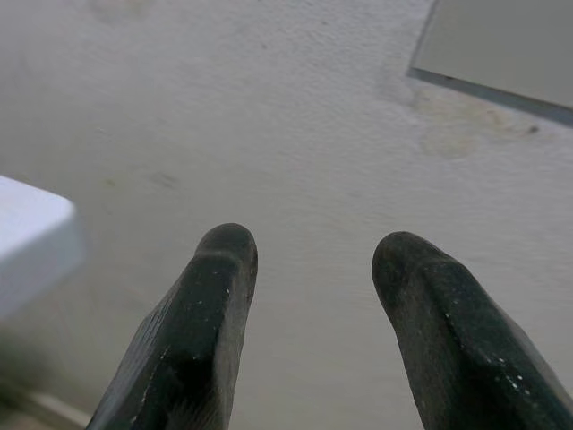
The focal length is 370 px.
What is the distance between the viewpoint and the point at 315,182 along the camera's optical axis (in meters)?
0.301

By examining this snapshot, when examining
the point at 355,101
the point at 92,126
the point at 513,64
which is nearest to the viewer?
the point at 513,64

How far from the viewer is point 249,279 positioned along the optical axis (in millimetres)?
90

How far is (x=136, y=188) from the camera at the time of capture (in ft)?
1.207

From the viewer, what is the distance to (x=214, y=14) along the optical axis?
26.6 centimetres

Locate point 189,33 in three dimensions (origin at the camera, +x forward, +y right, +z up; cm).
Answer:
(27.9, -7.7, 13.8)

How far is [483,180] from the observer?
261mm

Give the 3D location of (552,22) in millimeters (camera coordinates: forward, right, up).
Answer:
(209, 151, 109)

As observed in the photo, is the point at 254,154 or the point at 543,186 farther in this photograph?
the point at 254,154

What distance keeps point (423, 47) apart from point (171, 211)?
0.870 feet

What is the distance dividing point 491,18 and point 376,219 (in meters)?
0.156

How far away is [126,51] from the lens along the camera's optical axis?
0.302 metres

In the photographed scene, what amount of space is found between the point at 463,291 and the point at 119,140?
350mm

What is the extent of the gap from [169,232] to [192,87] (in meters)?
0.155

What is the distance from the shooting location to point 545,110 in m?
0.230

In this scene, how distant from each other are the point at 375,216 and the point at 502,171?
3.78 inches

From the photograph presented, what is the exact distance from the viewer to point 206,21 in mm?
270

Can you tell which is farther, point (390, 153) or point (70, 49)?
point (70, 49)

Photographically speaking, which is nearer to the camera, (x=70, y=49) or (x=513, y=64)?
(x=513, y=64)

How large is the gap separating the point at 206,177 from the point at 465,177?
0.215m

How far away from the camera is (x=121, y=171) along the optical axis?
36.4 cm

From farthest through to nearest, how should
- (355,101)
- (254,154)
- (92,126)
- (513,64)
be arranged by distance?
(92,126) > (254,154) > (355,101) > (513,64)

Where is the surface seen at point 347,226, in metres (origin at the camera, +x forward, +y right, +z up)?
(0.311, 0.050, -0.010)
